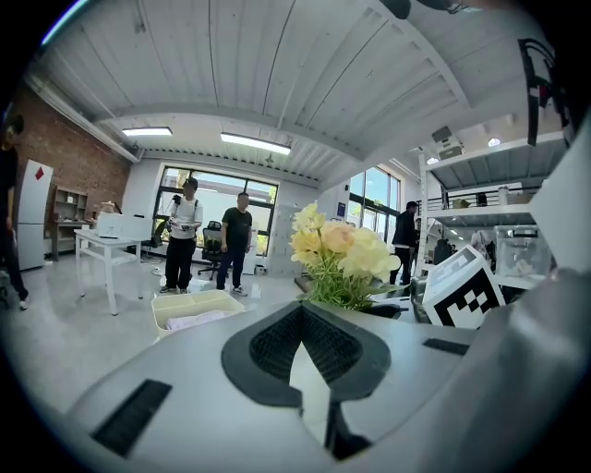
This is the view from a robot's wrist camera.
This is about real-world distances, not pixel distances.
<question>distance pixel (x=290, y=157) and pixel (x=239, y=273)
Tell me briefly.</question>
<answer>Straight-line distance, pixel (x=290, y=157) to pixel (x=239, y=273): 2.72 metres.</answer>
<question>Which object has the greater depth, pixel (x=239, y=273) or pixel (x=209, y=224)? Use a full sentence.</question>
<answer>As for pixel (x=239, y=273) and pixel (x=209, y=224), the farther away is pixel (x=209, y=224).</answer>
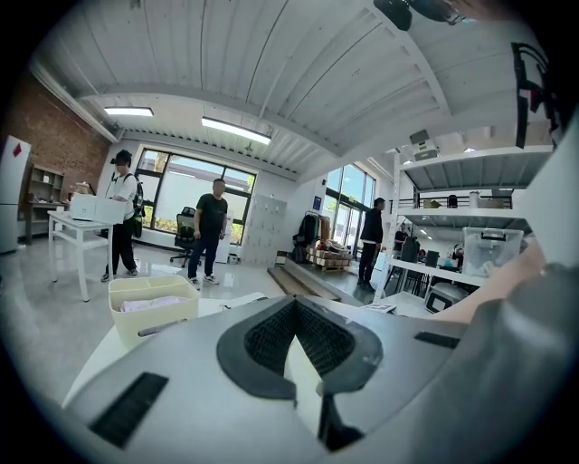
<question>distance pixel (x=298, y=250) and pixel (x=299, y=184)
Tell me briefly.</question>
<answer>Straight-line distance, pixel (x=298, y=250) to pixel (x=299, y=184): 2.06 metres.</answer>
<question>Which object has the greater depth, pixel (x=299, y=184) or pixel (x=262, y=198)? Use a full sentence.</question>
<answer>As for pixel (x=299, y=184) and pixel (x=262, y=198), the farther away is pixel (x=299, y=184).</answer>
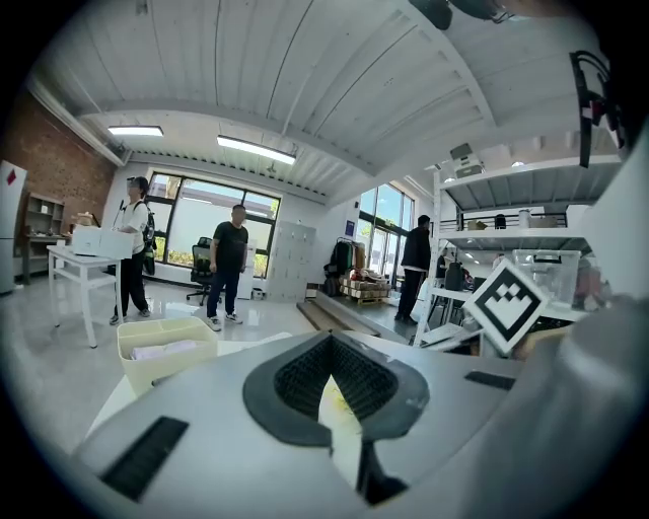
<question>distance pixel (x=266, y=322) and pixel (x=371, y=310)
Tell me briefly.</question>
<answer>Straight-line distance, pixel (x=266, y=322) to pixel (x=371, y=310): 1.81 metres.</answer>
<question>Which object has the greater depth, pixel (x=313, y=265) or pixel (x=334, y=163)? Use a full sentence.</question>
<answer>As for pixel (x=313, y=265) and pixel (x=334, y=163), the farther away is pixel (x=313, y=265).</answer>
